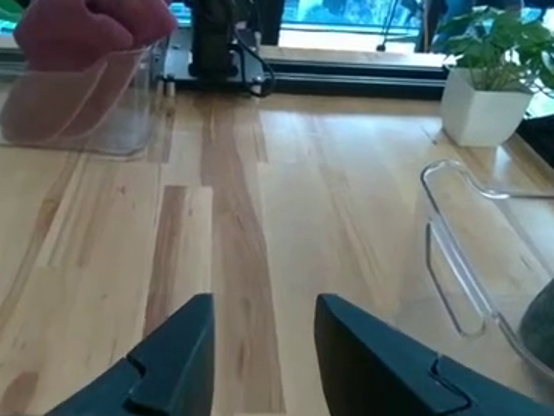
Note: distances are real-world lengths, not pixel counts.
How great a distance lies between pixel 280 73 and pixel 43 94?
31.3 centimetres

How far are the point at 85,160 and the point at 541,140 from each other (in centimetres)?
49.5

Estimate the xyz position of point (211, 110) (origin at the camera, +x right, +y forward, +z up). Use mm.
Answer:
(-78, 589, 116)

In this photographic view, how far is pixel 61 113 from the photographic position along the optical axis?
0.459 meters

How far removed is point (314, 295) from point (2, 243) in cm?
24.2

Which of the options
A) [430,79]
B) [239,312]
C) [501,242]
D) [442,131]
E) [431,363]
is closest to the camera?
[431,363]

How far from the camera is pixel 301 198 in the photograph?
46.2cm

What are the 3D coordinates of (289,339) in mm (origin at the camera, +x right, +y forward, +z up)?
(8, 323, -86)

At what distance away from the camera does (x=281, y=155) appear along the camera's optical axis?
20.50 inches

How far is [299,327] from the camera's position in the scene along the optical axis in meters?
0.333

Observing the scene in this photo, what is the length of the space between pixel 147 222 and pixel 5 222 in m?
0.116

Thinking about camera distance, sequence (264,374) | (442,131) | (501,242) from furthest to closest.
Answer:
(442,131) → (501,242) → (264,374)

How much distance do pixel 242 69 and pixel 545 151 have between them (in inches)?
14.31

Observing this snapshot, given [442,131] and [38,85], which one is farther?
[442,131]

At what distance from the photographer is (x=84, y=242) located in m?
0.376

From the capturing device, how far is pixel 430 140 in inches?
23.04

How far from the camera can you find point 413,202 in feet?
1.561

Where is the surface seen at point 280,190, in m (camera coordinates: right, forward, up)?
(0.002, 0.467, 0.016)

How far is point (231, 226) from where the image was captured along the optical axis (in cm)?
41.3

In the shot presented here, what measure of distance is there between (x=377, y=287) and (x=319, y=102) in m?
0.325

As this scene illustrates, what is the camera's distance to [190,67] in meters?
0.628

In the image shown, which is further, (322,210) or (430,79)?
(430,79)

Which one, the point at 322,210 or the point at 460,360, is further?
the point at 322,210
